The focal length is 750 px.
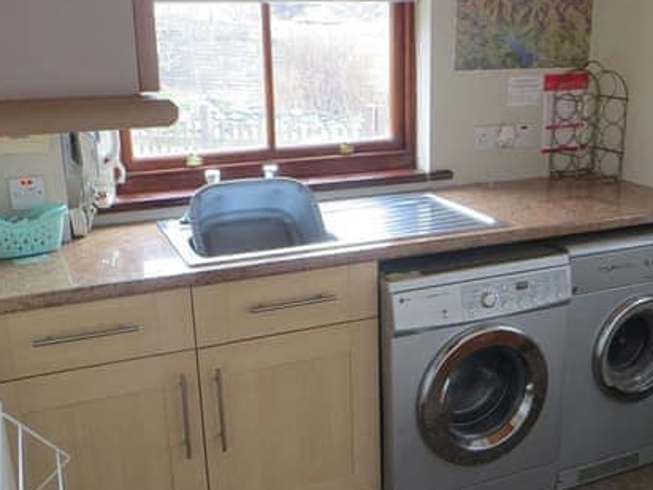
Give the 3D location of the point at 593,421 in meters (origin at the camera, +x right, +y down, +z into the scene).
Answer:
(0.87, 0.58, 2.40)

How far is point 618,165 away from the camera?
9.25 feet

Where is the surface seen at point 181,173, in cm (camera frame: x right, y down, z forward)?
(-48, -24, 253)

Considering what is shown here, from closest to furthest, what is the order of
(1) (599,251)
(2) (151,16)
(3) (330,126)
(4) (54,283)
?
(2) (151,16), (4) (54,283), (1) (599,251), (3) (330,126)

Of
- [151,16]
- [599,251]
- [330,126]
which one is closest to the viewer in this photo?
[151,16]

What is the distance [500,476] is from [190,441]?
970 mm

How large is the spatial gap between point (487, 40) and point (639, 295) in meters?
1.05

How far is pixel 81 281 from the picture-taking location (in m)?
1.85

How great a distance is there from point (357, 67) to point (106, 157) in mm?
939

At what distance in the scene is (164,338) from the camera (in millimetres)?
1903

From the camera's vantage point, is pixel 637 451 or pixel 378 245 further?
pixel 637 451

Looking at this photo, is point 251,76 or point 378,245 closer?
point 378,245

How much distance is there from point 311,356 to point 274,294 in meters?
0.21

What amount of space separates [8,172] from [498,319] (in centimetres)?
144

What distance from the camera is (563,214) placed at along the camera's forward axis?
2.35 meters

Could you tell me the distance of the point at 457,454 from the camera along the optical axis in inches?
86.1

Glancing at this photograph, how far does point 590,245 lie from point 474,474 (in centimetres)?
79

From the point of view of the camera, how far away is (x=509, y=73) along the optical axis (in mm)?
2753

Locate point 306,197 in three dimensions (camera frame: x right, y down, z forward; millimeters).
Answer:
(-61, -150, 2376)

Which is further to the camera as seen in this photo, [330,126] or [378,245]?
[330,126]

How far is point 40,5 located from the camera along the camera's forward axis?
1.93ft

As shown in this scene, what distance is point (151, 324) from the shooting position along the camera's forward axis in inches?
74.3

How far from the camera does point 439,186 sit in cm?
276
